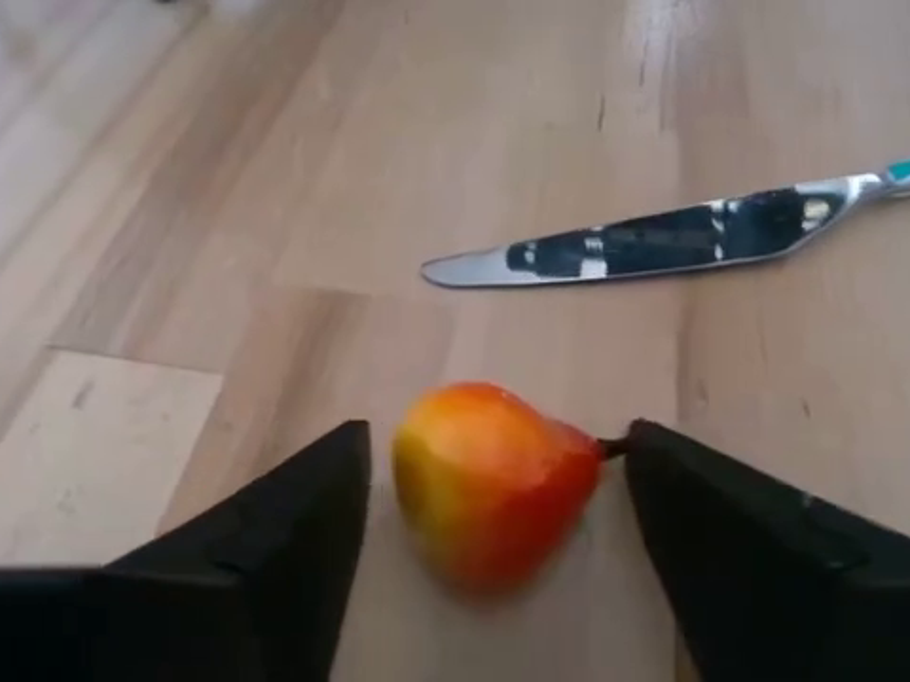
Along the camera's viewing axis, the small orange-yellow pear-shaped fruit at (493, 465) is 8.7 cm out.
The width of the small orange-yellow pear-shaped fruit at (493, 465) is 3.0 cm.
